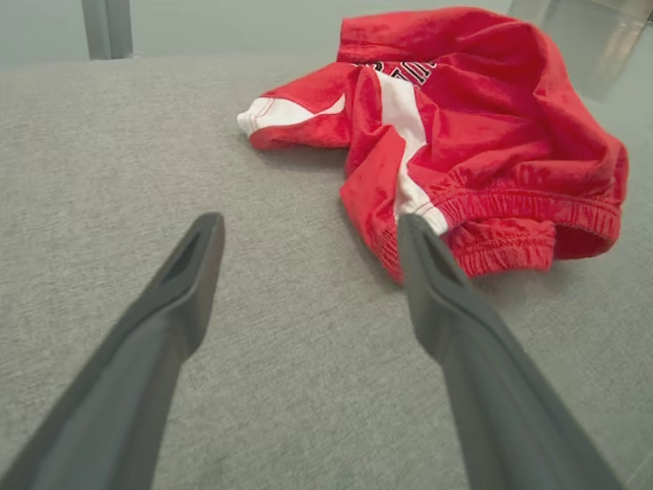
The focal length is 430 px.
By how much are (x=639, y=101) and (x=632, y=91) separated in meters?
0.14

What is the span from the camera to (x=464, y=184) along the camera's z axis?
239 mm

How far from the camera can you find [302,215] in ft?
0.83

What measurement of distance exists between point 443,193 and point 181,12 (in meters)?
0.65

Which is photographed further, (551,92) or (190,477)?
(551,92)

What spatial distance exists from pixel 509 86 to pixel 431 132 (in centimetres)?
6.1

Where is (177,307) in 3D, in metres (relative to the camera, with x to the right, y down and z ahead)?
(-0.028, 0.012, 0.081)

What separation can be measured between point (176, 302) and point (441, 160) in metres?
0.23

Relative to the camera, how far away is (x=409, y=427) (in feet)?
0.63

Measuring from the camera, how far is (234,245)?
22.8 centimetres

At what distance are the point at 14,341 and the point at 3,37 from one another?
60.7 cm

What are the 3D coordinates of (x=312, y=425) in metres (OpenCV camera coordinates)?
(-0.006, 0.072, 0.180)

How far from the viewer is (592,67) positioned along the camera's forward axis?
7.814 ft

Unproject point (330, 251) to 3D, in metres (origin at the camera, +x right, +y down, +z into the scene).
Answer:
(0.002, 0.003, 0.241)

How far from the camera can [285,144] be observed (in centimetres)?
29.7

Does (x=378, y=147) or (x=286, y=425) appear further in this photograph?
(x=378, y=147)

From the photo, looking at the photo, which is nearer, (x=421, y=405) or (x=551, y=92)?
(x=421, y=405)

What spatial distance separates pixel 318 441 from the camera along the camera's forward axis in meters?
0.18

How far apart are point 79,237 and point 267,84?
9.24 inches

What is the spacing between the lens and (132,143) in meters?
0.27

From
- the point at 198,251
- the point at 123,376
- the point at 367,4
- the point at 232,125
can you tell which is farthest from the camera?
the point at 367,4

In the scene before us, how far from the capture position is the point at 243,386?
181 mm

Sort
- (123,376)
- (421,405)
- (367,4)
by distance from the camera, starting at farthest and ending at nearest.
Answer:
1. (367,4)
2. (421,405)
3. (123,376)
